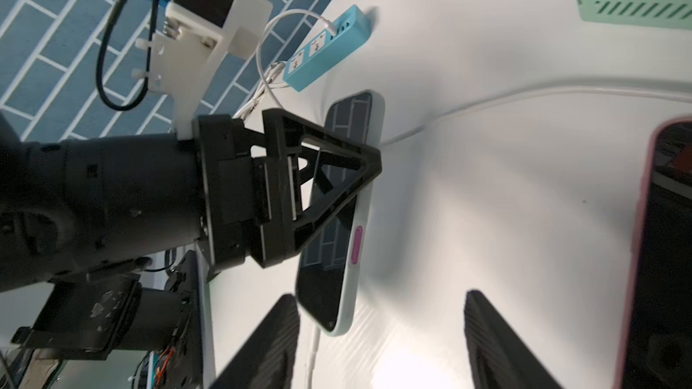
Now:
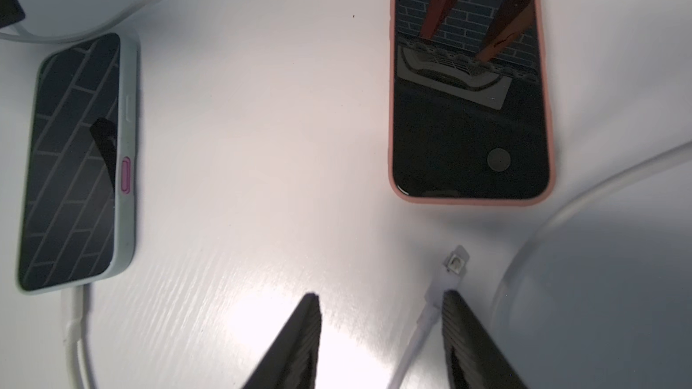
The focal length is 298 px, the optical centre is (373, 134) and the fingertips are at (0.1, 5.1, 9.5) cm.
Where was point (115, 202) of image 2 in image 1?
[347, 272]
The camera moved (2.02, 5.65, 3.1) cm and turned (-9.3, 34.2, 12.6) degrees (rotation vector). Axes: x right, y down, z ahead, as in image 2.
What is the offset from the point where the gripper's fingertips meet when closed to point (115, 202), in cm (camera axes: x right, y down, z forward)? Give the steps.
Same point in image 1: (347, 272)
Lens distortion: small, but non-square pixels can throw off triangulation
Estimated depth: about 17.3 cm
Right of the camera: about -15.1 cm
Down from the camera: about 3.7 cm
Offset = (right, down, depth) - fingertips = (-15.1, 3.7, 17.3) - (0.1, 5.1, 9.5) = (-15.2, -1.4, 7.8) cm
If I closed now, would that point be between the fingertips? no
